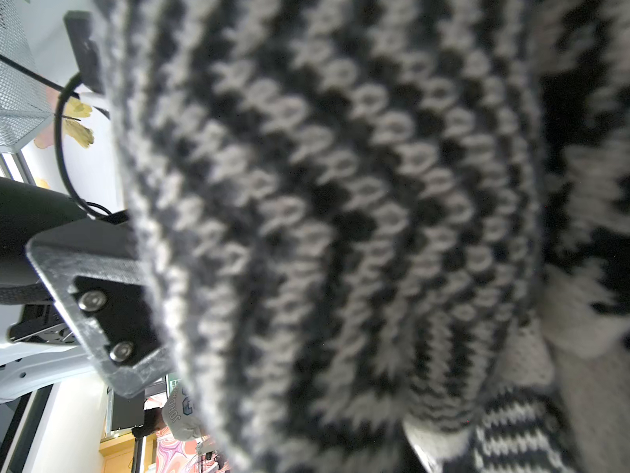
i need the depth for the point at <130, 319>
The camera is 10 cm from the point at <130, 319>.

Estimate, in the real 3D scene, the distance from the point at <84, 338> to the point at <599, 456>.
About 15 cm.

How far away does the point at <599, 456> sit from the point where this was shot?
I'd say 6 cm.

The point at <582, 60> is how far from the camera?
That's 4 cm.

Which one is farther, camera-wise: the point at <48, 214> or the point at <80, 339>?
The point at <48, 214>, by depth.

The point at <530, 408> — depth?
Looks like 8 cm.

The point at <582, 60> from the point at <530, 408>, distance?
9 cm or so.

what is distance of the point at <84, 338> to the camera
The point at <84, 338> sits about 10 cm away.

